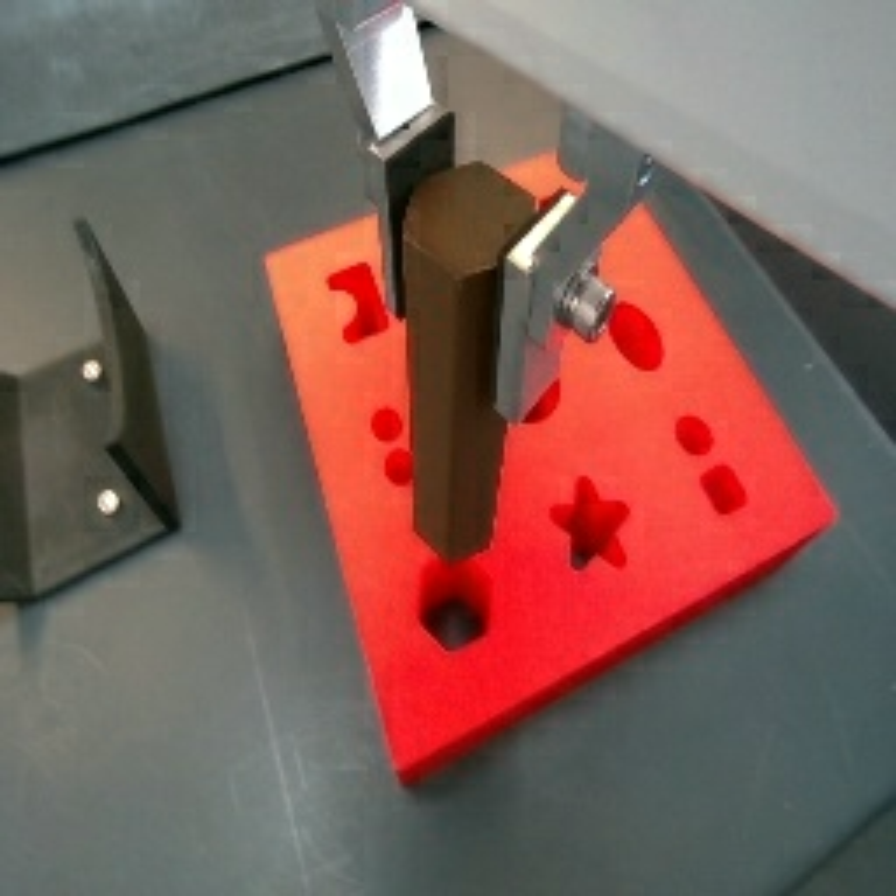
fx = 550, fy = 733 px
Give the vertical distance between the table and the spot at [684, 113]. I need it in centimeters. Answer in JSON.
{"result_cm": 24.2}
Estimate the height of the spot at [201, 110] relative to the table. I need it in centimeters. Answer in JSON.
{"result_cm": 0.0}
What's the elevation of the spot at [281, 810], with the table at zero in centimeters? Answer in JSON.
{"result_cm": 0.0}
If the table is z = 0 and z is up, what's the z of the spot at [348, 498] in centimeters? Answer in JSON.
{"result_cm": 4.9}
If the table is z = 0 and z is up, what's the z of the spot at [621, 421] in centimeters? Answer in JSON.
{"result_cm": 4.9}
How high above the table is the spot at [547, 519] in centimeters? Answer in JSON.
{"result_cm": 4.9}
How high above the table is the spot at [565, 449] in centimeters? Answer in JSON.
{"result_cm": 4.9}
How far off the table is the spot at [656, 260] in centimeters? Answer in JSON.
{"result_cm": 4.9}
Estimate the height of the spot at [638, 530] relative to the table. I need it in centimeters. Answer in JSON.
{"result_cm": 4.9}
